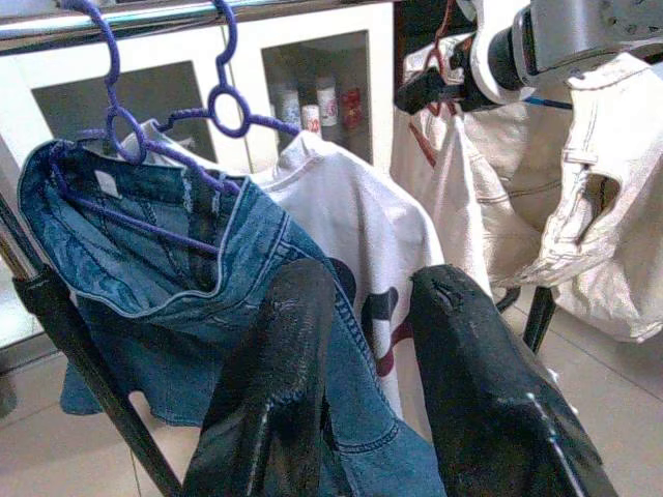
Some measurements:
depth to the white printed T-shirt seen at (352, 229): 336 mm
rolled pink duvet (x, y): Not in the image
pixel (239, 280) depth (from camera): 263 mm
